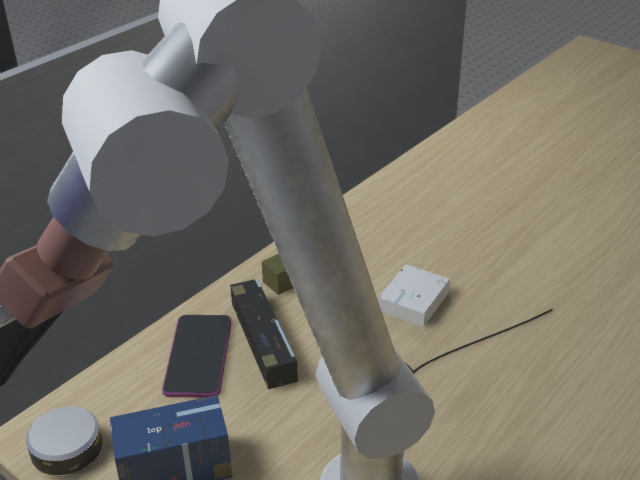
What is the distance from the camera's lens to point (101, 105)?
0.541 m

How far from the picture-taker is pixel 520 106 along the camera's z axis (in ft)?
5.834

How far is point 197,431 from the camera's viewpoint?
3.248 ft

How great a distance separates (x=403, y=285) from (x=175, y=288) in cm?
64.3

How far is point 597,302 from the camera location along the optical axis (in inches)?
50.32

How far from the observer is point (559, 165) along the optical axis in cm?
159.0

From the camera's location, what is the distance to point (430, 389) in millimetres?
1141

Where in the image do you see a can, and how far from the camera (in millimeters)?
(64,440), 1032 millimeters

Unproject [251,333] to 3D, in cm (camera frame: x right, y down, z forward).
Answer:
(-9.2, 12.5, 117.6)

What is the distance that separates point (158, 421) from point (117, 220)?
1.669 feet

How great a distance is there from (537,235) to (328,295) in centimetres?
75.2

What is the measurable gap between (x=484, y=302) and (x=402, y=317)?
5.04 inches

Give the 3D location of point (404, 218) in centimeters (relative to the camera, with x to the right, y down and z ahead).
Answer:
(14.0, -3.6, 145.9)

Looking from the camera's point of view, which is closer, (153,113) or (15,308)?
(153,113)

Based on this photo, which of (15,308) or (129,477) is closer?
(15,308)

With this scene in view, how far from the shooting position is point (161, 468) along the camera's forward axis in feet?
3.239

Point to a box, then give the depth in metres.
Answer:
(264, 334), 1.173 metres

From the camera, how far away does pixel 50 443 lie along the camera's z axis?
3.375 feet

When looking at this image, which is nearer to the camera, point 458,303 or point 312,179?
point 312,179
